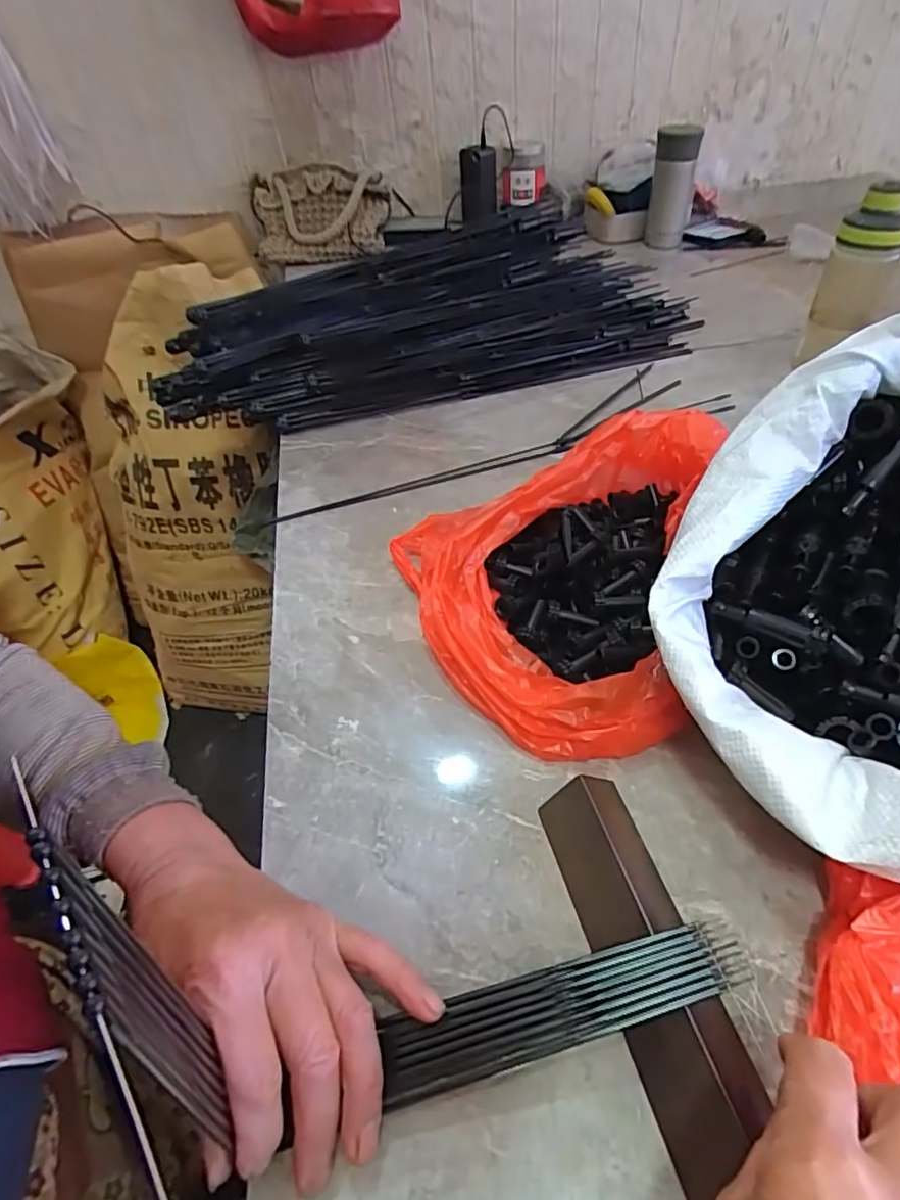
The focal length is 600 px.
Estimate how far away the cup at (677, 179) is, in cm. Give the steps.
Endpoints: (682, 123), (666, 250)
True span: about 21.9 cm
Span in the image = sqrt((682 - 666)^2 + (250 - 123)^2) = 128 px
Depth = focal length * true span / span in the image = 600 * 21.9 / 128 = 102.7 cm
